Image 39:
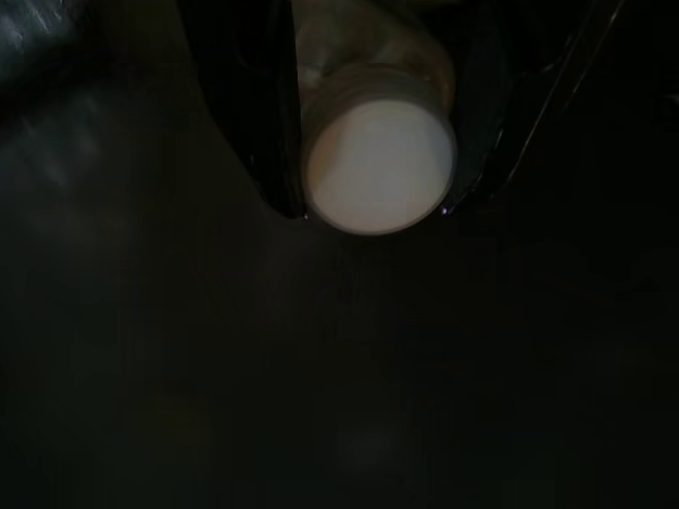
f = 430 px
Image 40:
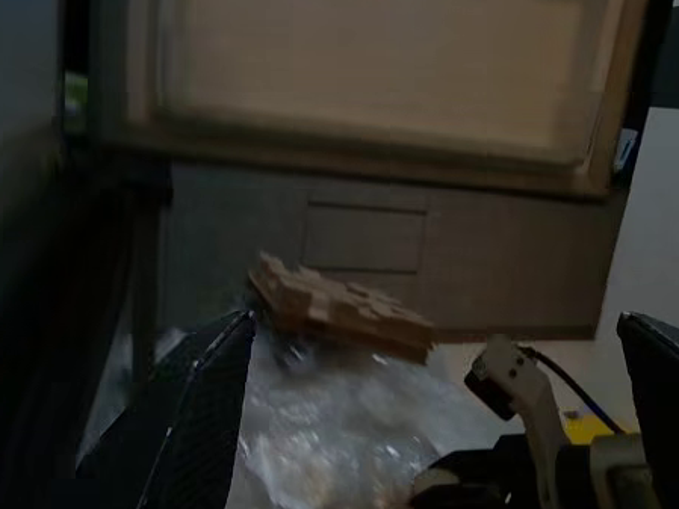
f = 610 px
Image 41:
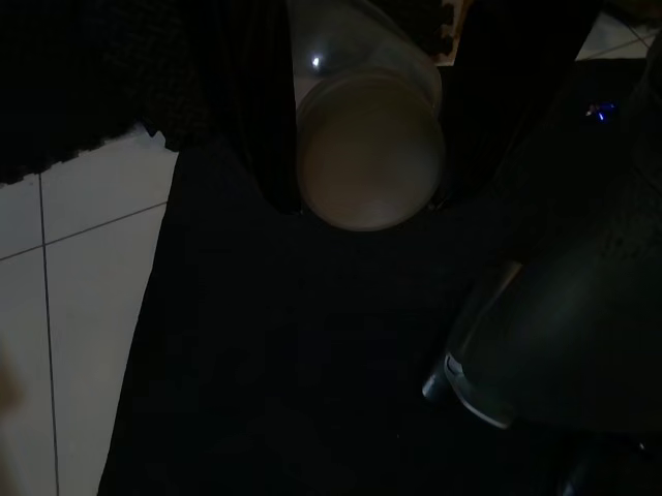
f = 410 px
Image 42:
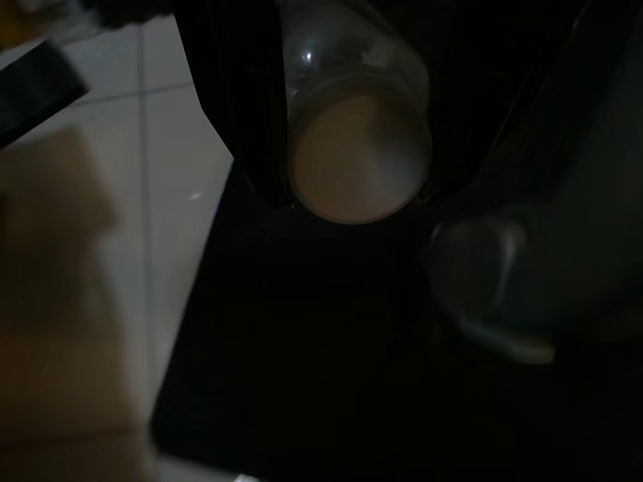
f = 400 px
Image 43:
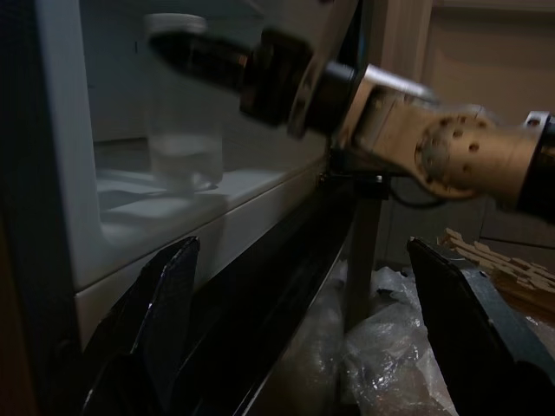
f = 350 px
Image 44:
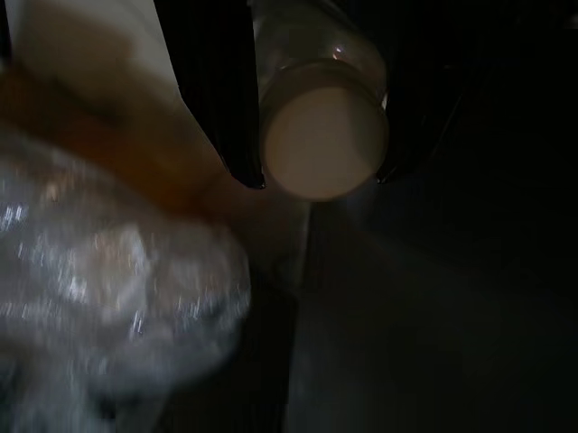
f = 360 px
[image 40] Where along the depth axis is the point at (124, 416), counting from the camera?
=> 8.0 centimetres
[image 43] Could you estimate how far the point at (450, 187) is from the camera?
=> 19.3 centimetres
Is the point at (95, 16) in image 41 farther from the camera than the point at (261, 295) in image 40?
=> no
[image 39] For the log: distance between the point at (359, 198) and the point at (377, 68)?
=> 2.7 centimetres
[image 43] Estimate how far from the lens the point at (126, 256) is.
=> 14.8 centimetres
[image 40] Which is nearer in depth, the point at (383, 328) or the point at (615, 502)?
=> the point at (615, 502)
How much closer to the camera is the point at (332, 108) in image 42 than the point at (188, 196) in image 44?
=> 72.8 centimetres
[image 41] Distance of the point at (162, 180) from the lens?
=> 71.9 centimetres
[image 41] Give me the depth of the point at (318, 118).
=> 8.1 centimetres
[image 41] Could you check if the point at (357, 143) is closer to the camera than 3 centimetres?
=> no
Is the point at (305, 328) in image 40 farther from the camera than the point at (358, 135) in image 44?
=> yes
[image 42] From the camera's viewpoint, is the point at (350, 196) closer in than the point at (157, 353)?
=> yes
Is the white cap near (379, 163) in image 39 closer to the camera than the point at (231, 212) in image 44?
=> yes
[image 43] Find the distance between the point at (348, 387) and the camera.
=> 78.9 centimetres
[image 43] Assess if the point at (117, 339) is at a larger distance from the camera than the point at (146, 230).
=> no
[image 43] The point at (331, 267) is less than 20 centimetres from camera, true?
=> no
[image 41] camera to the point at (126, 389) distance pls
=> 56.4 centimetres
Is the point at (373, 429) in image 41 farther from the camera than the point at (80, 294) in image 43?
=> yes
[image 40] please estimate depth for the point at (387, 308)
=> 112.3 centimetres
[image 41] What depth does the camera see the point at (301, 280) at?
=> 61.7 centimetres
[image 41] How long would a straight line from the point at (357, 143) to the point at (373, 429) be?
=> 50.7 centimetres
